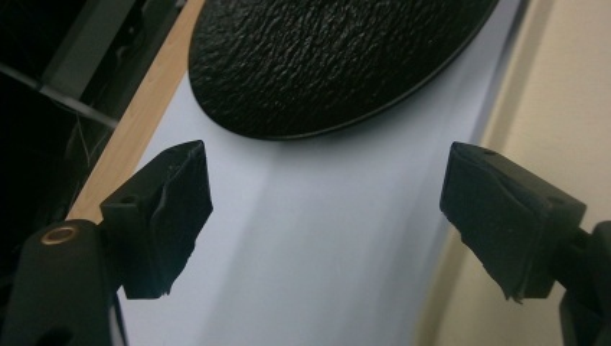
Locate the dish with one point. If something is missing from the image, reply none.
Answer: (332, 59)
Which of these is closer to the viewer: pixel (140, 183) or pixel (215, 126)?
Answer: Pixel (140, 183)
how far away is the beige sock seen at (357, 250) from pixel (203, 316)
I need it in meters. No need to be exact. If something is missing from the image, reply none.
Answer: none
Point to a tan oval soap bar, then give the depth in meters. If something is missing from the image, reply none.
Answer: none
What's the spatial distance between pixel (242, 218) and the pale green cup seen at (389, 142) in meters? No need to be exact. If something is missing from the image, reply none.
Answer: none
